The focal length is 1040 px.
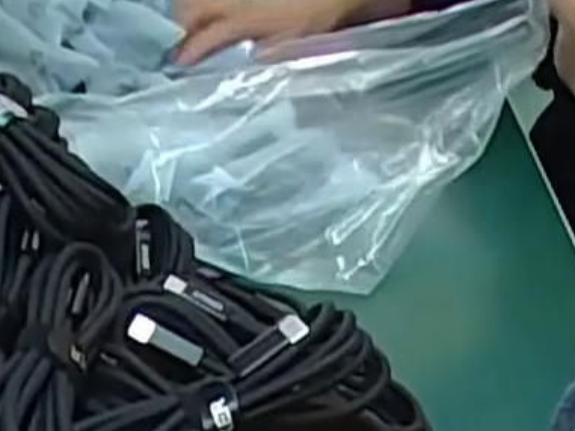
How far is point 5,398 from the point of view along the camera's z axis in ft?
0.916

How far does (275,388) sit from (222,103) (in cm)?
32.2

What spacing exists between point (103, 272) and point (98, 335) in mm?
25

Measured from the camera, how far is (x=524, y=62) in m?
0.676

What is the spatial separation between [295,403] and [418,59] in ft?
1.296

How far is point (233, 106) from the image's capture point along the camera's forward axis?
0.608m

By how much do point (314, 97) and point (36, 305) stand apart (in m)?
0.351

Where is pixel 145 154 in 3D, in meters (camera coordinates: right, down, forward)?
(-0.073, -0.031, 0.534)

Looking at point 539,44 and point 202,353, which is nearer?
point 202,353

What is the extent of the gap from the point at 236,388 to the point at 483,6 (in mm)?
476

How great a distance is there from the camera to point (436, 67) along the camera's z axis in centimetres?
66.1

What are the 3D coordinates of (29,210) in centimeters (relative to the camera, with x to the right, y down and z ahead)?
(-8.6, -0.2, 34.8)

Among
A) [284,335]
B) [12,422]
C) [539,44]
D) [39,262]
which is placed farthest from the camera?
[539,44]

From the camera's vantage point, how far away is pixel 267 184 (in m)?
0.572

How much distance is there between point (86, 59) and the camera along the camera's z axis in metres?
0.759

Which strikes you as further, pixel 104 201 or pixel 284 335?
pixel 104 201

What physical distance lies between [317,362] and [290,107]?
338 mm

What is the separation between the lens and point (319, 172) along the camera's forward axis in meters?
0.589

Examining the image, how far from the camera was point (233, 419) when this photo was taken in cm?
30.4

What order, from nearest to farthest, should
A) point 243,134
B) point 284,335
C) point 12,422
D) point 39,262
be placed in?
point 12,422 < point 284,335 < point 39,262 < point 243,134

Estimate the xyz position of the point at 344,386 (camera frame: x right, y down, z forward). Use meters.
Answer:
(0.017, 0.051, 0.313)

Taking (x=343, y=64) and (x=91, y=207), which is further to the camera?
(x=343, y=64)

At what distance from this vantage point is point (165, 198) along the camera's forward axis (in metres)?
0.530
